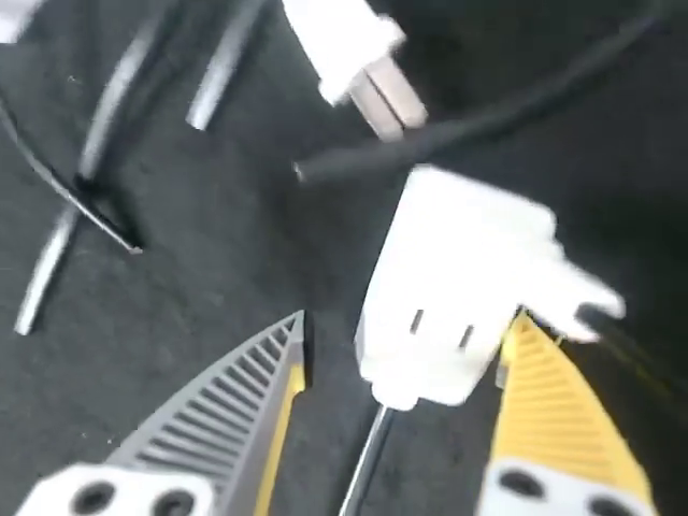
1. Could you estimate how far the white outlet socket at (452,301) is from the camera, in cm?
about 11.4 cm
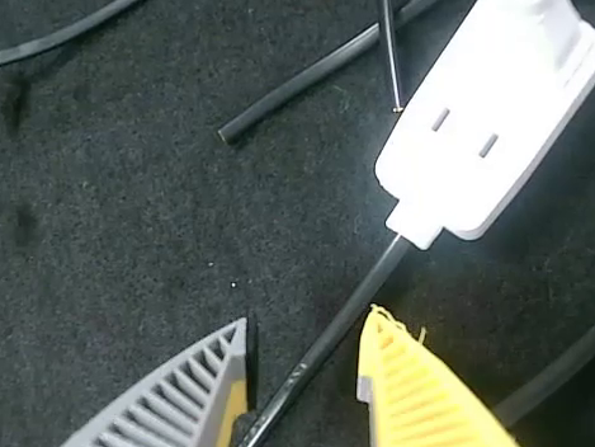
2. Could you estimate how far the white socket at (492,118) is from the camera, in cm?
about 12.7 cm
